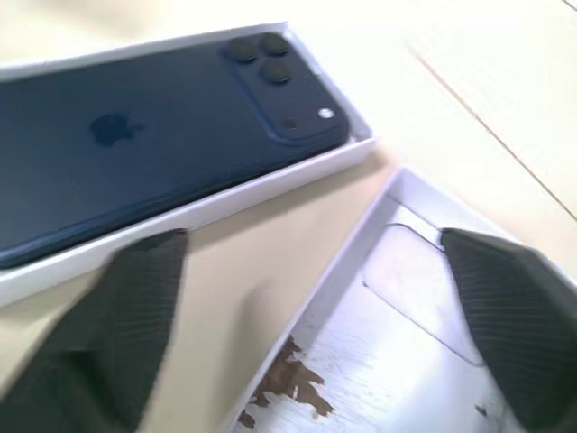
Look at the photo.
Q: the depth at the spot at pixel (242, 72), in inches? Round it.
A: roughly 7 in
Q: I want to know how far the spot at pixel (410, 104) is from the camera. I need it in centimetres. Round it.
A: roughly 22 cm
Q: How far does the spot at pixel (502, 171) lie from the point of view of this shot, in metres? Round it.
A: roughly 0.21 m
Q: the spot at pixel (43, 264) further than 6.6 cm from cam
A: yes
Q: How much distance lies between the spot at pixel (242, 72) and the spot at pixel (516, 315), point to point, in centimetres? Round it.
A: roughly 15 cm
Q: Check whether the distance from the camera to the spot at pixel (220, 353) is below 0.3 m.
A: yes
